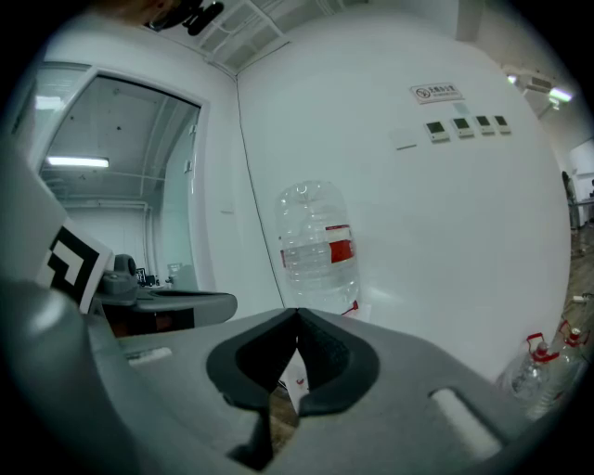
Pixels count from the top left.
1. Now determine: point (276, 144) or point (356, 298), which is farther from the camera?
point (276, 144)
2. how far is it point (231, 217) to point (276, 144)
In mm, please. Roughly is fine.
563 millimetres
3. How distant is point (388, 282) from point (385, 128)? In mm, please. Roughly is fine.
659 millimetres
